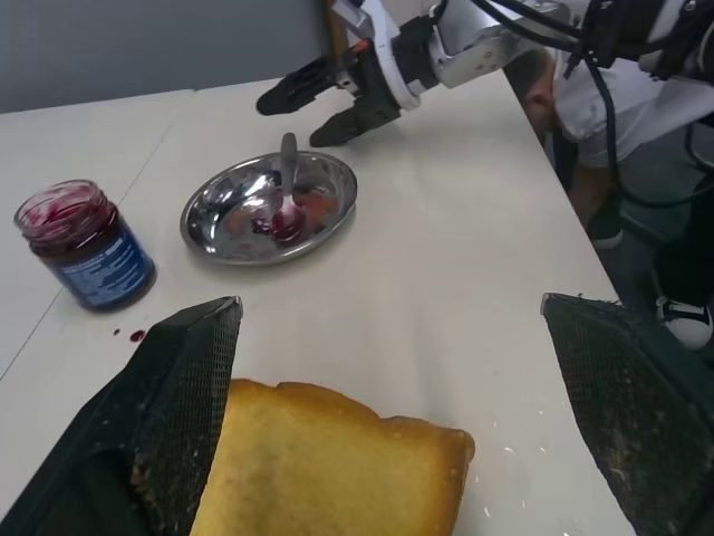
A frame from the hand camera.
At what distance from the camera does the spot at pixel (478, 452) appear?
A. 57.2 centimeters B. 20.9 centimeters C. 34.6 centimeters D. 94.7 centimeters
B. 20.9 centimeters
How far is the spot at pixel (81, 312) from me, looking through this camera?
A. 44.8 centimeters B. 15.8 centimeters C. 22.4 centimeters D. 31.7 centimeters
D. 31.7 centimeters
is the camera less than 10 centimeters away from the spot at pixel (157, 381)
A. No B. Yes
B. Yes
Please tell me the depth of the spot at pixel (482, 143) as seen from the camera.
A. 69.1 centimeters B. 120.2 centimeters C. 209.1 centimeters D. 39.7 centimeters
D. 39.7 centimeters
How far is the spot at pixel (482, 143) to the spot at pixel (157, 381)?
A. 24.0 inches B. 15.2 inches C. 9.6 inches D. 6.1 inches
B. 15.2 inches
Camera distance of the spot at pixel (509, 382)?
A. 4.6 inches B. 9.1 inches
B. 9.1 inches
